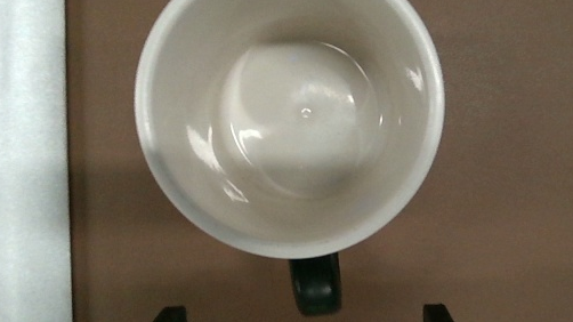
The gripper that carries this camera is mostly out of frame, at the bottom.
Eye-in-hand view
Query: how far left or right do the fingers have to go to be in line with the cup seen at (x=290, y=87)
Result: Left by 1.0 cm
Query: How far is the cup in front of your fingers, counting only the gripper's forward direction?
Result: 6.5 cm
